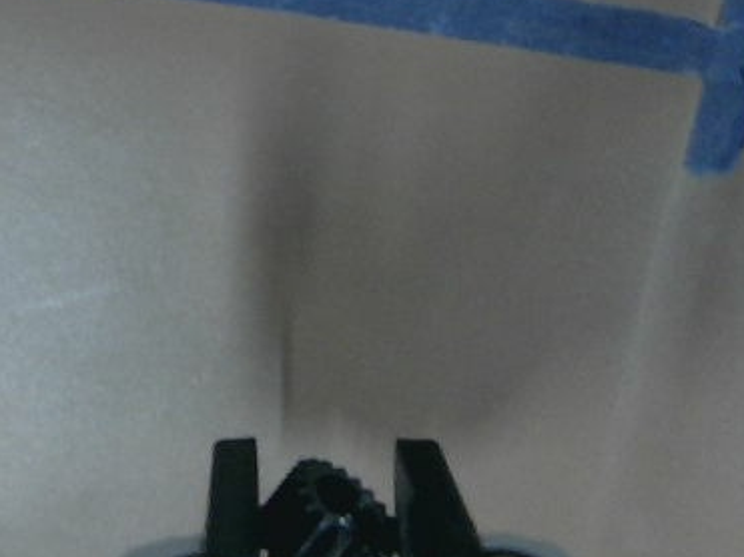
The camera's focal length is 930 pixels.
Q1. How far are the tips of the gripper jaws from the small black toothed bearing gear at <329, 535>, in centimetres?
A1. 1.9 cm.

